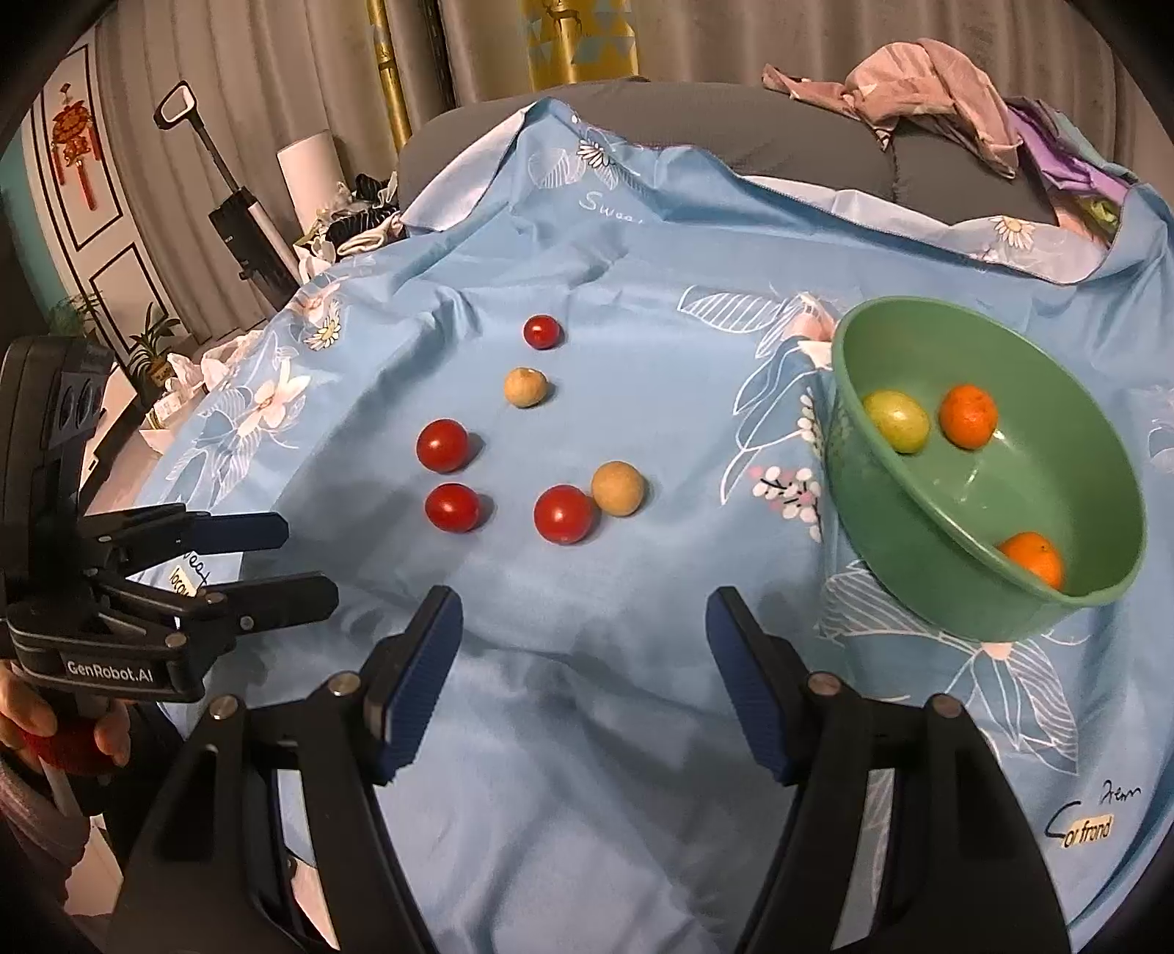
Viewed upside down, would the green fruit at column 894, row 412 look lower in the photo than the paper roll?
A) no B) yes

A) no

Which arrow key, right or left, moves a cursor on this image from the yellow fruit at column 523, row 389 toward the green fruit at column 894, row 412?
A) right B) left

A) right

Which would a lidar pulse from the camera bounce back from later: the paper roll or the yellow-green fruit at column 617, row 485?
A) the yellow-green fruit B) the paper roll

B) the paper roll

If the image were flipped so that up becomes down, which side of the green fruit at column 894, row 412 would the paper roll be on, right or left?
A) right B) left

B) left

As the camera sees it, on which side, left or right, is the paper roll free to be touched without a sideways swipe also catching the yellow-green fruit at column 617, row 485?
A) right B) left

B) left

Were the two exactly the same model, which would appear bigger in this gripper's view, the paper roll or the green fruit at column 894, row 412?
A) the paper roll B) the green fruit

B) the green fruit

